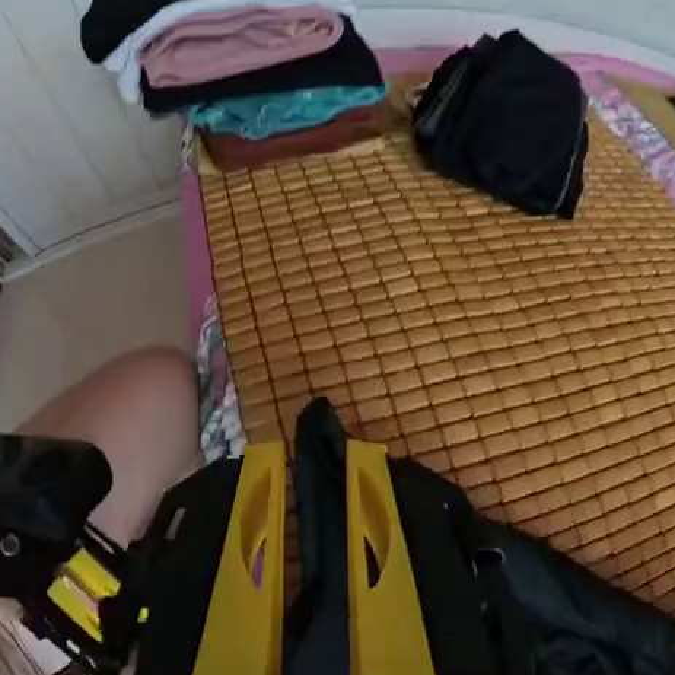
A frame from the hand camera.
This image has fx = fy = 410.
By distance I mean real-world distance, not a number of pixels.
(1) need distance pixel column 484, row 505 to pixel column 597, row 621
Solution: 170 mm
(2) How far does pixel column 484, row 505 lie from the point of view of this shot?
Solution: 364 mm
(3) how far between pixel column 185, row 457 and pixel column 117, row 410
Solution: 90 mm
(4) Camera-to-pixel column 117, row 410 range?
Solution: 384 mm
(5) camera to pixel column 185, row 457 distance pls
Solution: 413 mm
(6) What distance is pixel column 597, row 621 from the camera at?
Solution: 285 mm
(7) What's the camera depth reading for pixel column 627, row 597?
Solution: 303 mm
